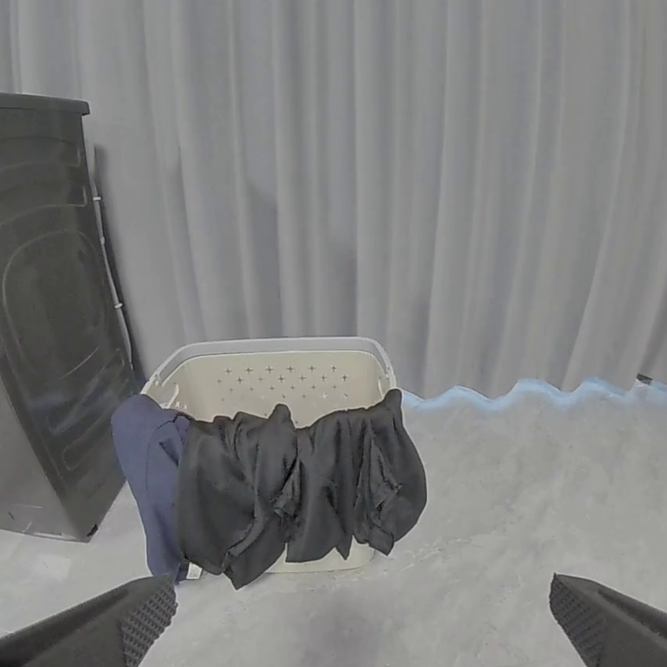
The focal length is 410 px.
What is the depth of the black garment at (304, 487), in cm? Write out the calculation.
Real size ~ 33.6 cm
Edges: (176, 512), (422, 466)
Apparent size = sqrt((422 - 176)**2 + (512 - 466)**2) = 250 px
Depth = focal length * real size / apparent size = 410 * 33.6 / 250 = 55.1 cm
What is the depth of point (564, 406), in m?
1.158
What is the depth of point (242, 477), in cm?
52.0
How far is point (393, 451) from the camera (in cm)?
52.9
